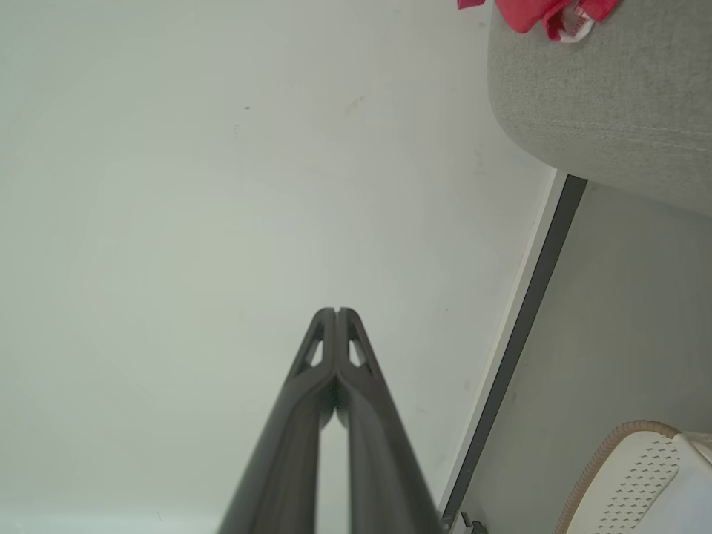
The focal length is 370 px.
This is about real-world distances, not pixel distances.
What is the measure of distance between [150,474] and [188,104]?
847 mm

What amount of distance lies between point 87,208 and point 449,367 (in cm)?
75.7

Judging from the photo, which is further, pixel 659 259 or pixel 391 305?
pixel 391 305

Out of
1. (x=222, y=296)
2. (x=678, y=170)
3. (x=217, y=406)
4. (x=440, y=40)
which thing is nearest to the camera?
(x=678, y=170)

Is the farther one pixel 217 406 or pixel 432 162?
pixel 217 406

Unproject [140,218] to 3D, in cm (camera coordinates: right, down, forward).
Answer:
(-37.3, -8.4, 60.9)

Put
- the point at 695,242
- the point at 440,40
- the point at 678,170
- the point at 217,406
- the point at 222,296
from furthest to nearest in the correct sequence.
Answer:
the point at 217,406 > the point at 222,296 > the point at 440,40 > the point at 695,242 > the point at 678,170

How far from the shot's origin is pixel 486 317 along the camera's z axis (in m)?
0.742

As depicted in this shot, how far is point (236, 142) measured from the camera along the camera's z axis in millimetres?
581

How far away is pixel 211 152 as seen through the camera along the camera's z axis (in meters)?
0.583

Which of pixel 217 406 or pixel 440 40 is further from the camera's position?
pixel 217 406

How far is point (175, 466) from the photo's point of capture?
820 millimetres

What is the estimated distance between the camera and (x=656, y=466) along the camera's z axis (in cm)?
37.8

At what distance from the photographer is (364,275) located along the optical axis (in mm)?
685

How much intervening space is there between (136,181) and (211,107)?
176 millimetres

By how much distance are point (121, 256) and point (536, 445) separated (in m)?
0.899

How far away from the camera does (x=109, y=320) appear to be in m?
0.670

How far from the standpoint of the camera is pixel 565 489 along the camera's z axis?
63.2 cm

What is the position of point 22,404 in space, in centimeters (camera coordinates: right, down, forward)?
(-73.7, 30.1, 71.5)

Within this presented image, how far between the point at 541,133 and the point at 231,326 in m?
0.607

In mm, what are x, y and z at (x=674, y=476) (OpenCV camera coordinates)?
(363, 237, 386)

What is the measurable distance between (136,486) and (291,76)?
3.274ft

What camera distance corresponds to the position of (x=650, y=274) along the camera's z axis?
1.753 ft
